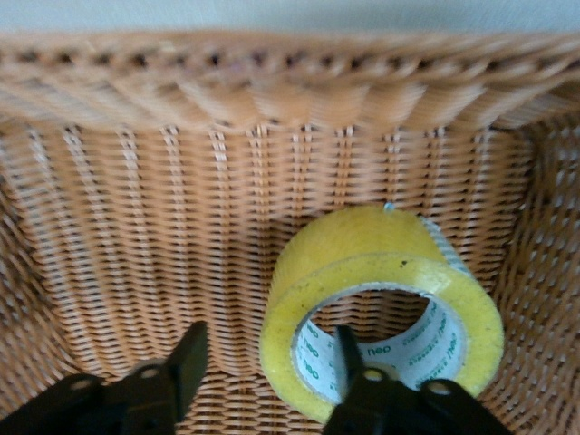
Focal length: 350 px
Input: Say whether the tape at (362, 249) is left of the gripper. (yes/no)
Output: no
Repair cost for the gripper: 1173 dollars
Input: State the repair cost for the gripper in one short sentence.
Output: The repair cost for the gripper is 1173 dollars.
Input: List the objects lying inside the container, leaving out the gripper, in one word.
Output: Tape
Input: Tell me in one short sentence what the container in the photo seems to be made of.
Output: It seems to be made of woven wicker.
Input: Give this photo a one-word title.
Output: Basketry
